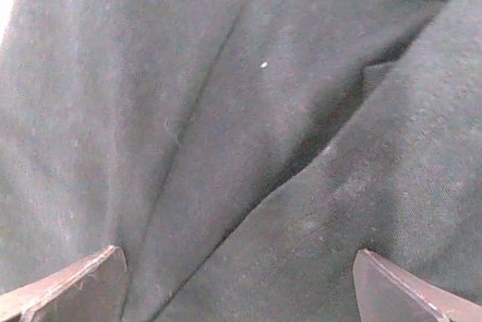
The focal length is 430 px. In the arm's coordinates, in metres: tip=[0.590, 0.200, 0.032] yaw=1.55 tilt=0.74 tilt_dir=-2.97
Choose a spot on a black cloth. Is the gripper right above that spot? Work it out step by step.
Black cloth: pixel (248, 117)
Where the gripper would land: (235, 261)
Gap right in the picture ~ 0.005 m
Gap up in the picture ~ 0.049 m
Picture right, in the arm's axes = (cos(yaw), sin(yaw)) = (cos(1.55), sin(1.55)) = (0.021, 1.000)
Picture up, in the arm's axes = (-sin(yaw), cos(yaw)) = (-1.000, 0.021)
Move = gap right * picture right + gap up * picture up = 0.005 * (0.021, 1.000) + 0.049 * (-1.000, 0.021) = (-0.049, 0.006) m
Goal = tip + move = (0.590, 0.200) + (-0.049, 0.006) = (0.541, 0.206) m
Distance to move = sqrt((-0.049)**2 + 0.006**2) = 0.049 m
Lined up (within 0.02 m)? 0.049 >= 0.02, so no
